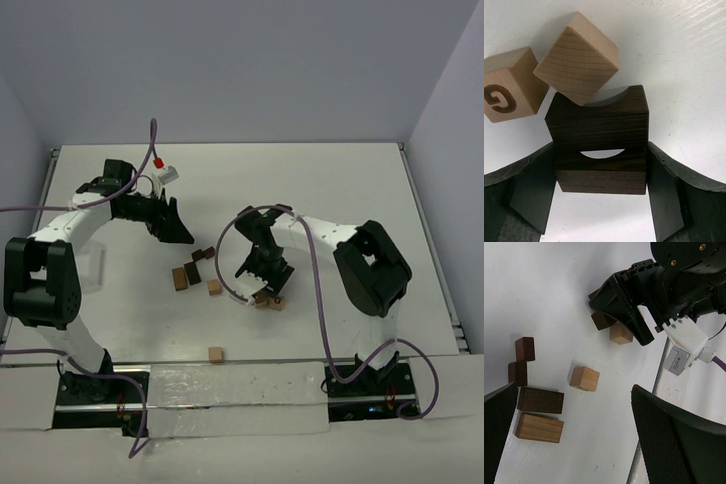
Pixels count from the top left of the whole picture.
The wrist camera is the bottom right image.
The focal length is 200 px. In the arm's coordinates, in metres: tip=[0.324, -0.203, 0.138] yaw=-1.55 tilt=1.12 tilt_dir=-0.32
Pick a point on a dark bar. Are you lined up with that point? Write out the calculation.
Dark bar: at (540, 400)
Where the gripper would land if lowered vertically: (523, 388)
Error right in the image ~ 0.024 m
Error up in the image ~ -0.015 m
Image right, in the arm's axes = (cos(yaw), sin(yaw)) = (cos(-1.55), sin(-1.55)) = (0.021, -1.000)
Image up, in the arm's axes = (-sin(yaw), cos(yaw)) = (1.000, 0.021)
Move = error right * image right + error up * image up = 0.024 * (0.021, -1.000) + (-0.015) * (1.000, 0.021) = (-0.014, -0.024) m
Goal = tip + move = (0.324, -0.203) + (-0.014, -0.024) = (0.310, -0.227) m
Length of the move = sqrt((-0.014)**2 + (-0.024)**2) = 0.028 m
Lined up (within 0.02 m)? 0.028 >= 0.02, so no
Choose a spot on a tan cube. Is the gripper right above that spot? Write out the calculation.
Tan cube: at (584, 378)
Where the gripper would land if lowered vertically: (523, 388)
Error right in the image ~ 0.083 m
Error up in the image ~ 0.014 m
Image right, in the arm's axes = (cos(yaw), sin(yaw)) = (cos(-1.55), sin(-1.55)) = (0.021, -1.000)
Image up, in the arm's axes = (-sin(yaw), cos(yaw)) = (1.000, 0.021)
Move = error right * image right + error up * image up = 0.083 * (0.021, -1.000) + 0.014 * (1.000, 0.021) = (0.016, -0.083) m
Goal = tip + move = (0.324, -0.203) + (0.016, -0.083) = (0.340, -0.286) m
Length of the move = sqrt(0.016**2 + (-0.083)**2) = 0.085 m
Lined up (within 0.02 m)? 0.085 >= 0.02, so no
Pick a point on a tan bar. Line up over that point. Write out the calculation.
Tan bar: at (539, 427)
Where the gripper would land if lowered vertically: (523, 388)
Error right in the image ~ 0.023 m
Error up in the image ~ -0.050 m
Image right, in the arm's axes = (cos(yaw), sin(yaw)) = (cos(-1.55), sin(-1.55)) = (0.021, -1.000)
Image up, in the arm's axes = (-sin(yaw), cos(yaw)) = (1.000, 0.021)
Move = error right * image right + error up * image up = 0.023 * (0.021, -1.000) + (-0.050) * (1.000, 0.021) = (-0.050, -0.024) m
Goal = tip + move = (0.324, -0.203) + (-0.050, -0.024) = (0.274, -0.227) m
Length of the move = sqrt((-0.050)**2 + (-0.024)**2) = 0.055 m
Already lined up (within 0.02 m)? 0.055 >= 0.02, so no
